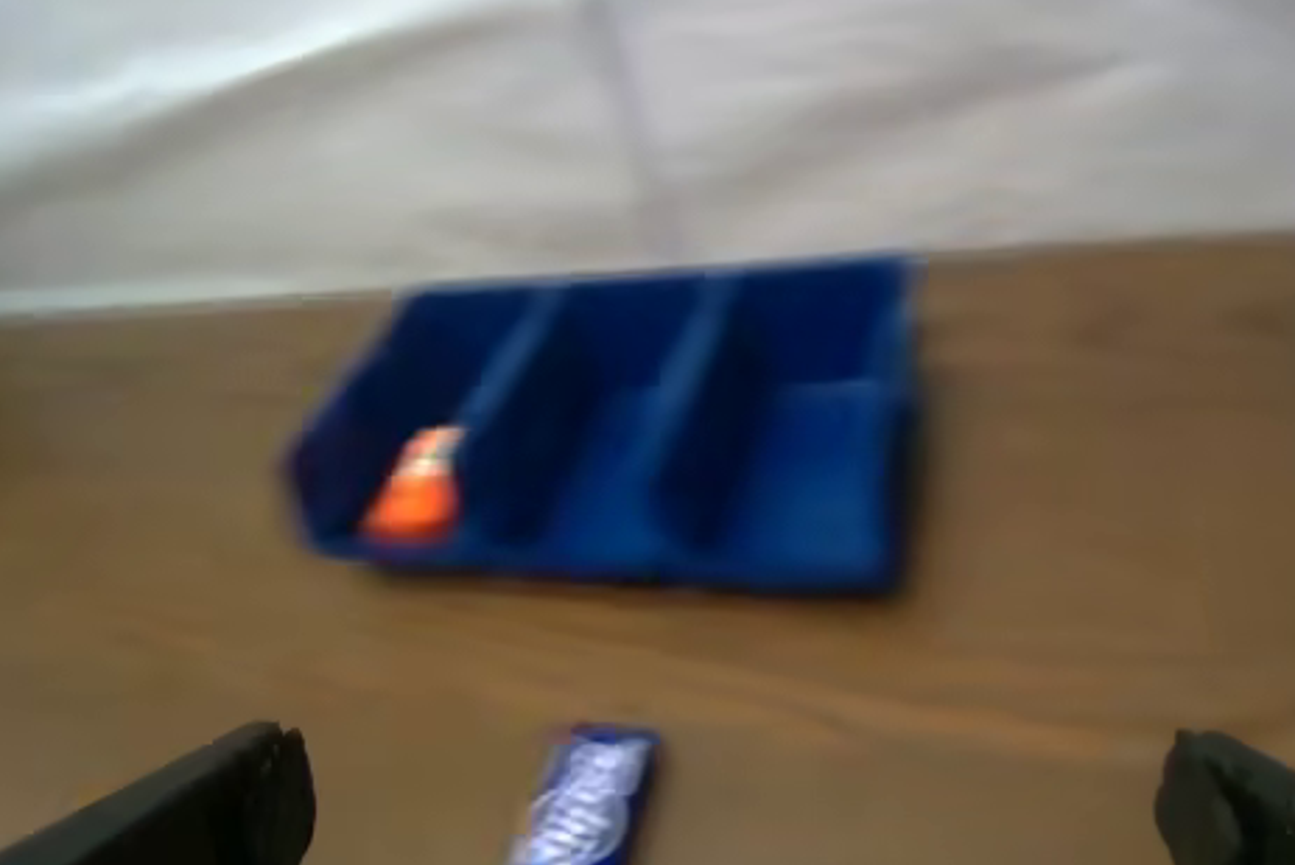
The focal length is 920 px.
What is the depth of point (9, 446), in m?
0.676
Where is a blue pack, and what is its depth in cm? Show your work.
Location: (571, 849)
Endpoints: (528, 818), (631, 844)
Apparent size = sqrt((631 - 528)^2 + (844 - 818)^2) = 106 px
Physical size: about 4.1 cm
Distance from the camera = focal length * physical size / apparent size = 920 * 4.1 / 106 = 35.6 cm
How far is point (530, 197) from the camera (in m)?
0.608
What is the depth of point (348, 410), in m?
0.467
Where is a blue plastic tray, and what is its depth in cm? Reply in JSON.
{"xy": [678, 404], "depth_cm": 39.7}
